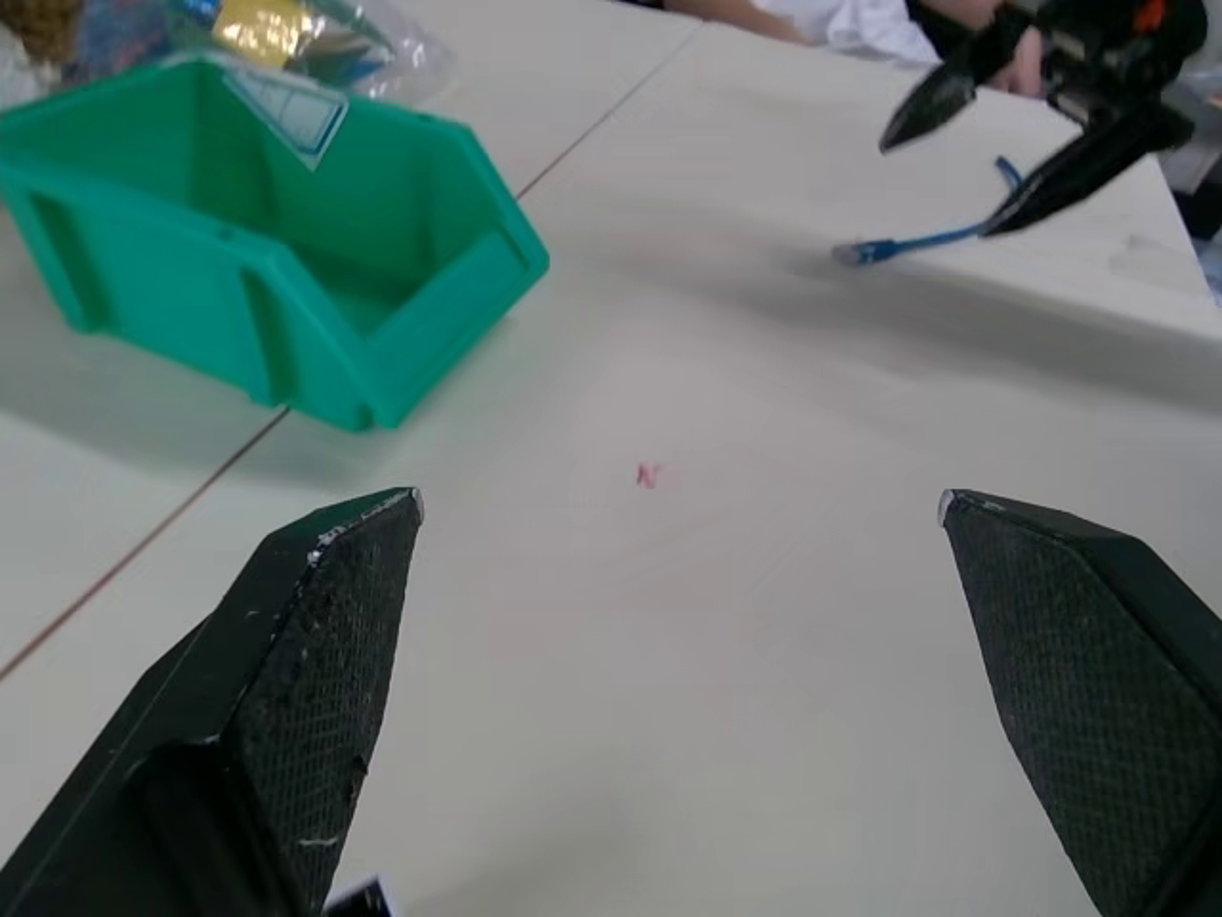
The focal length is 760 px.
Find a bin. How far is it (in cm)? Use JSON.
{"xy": [247, 287], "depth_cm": 23.5}
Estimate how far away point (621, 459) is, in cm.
28.2
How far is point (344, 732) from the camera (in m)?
0.074
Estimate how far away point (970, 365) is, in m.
0.341
